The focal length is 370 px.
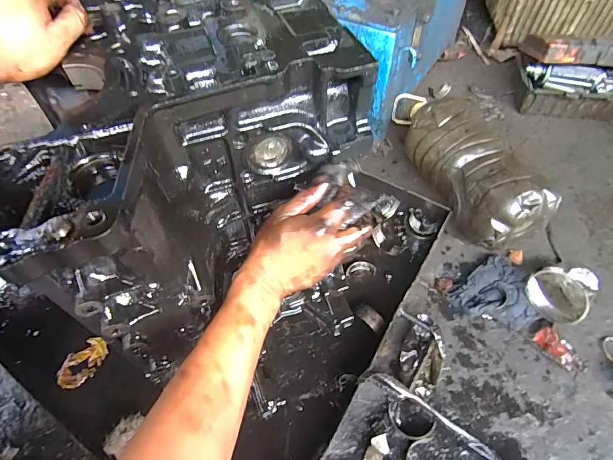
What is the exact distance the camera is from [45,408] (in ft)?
1.996

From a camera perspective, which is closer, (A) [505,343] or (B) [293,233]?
(B) [293,233]

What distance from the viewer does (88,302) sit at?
0.311m

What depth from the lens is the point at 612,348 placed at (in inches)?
25.32

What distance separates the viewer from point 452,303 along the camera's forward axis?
2.278 feet

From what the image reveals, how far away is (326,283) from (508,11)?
973 millimetres

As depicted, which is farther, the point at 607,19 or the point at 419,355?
the point at 607,19

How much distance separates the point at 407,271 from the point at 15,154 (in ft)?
2.098

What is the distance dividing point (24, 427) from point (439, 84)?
1234 millimetres

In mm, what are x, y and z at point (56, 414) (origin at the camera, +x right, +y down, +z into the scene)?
(-406, 300, 603)

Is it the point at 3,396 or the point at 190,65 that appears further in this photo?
the point at 3,396

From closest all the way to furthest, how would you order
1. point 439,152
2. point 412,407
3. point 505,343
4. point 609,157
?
point 412,407
point 505,343
point 439,152
point 609,157

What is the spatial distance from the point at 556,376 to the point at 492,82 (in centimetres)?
89.0

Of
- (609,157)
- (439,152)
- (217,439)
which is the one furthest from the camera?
(609,157)

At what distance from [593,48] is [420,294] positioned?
29.39 inches

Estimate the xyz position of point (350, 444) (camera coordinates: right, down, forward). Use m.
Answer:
(0.066, 0.323, 0.562)

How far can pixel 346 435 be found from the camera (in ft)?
1.874

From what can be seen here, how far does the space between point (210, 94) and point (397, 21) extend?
1.875 feet

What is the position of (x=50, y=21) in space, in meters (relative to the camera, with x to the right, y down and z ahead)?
(-0.235, -0.190, 0.340)

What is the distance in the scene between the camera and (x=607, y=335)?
65.7cm

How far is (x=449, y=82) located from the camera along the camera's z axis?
1123 millimetres

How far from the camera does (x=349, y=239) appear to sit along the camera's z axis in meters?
0.380

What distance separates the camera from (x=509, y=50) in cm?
114.3
